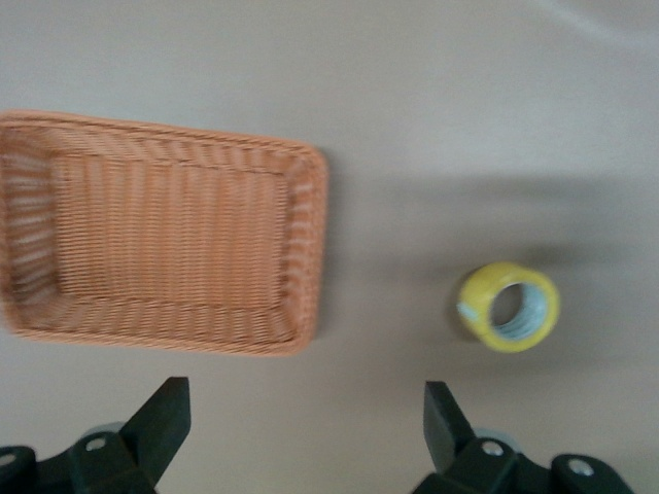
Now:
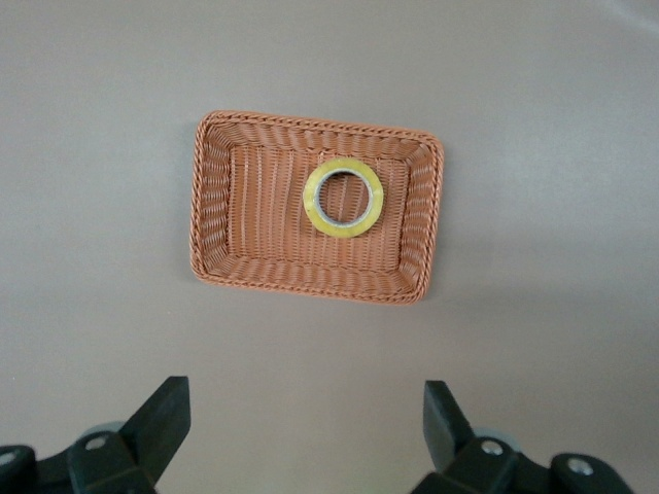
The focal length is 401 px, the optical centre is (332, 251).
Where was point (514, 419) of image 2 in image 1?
[420, 461]
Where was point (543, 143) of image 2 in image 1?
[450, 154]
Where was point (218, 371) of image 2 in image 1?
[65, 433]
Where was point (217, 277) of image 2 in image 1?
[42, 331]
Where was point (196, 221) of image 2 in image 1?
[3, 259]
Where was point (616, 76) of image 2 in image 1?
[531, 77]
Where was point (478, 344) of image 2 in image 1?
[379, 384]
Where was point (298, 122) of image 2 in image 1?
[133, 129]
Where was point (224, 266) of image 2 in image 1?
[54, 313]
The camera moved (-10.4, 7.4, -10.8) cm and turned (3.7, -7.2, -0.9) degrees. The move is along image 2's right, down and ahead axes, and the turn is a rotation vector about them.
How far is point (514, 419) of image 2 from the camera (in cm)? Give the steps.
Match in image 1: (420, 461)
Lens distortion: small
Without the rotation = (420, 461) rotated by (-3.7, 7.2, 0.9) degrees = (475, 506)
Parallax in y = 506 - 419 = 87 px
Pixels from centre = 506 - 251 = 255 px
Depth = (focal length × move down - pixels from centre × move ahead) / parallax = (401 × 7.4 - 255 × (-10.8)) / 87 = (2967.4 - (-2754)) / 87 = 5721.4 / 87 = 65.8 cm
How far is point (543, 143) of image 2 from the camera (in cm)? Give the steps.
Match in image 1: (450, 154)
Lens distortion: small
Without the rotation = (450, 154) rotated by (-3.7, 7.2, 0.9) degrees = (507, 180)
Parallax in y = 180 - 143 = 37 px
Pixels from centre = 180 - 251 = -71 px
Depth = (focal length × move down - pixels from centre × move ahead) / parallax = (401 × 7.4 - (-71) × (-10.8)) / 37 = (2967.4 - 766.8) / 37 = 2200.6 / 37 = 59.5 cm
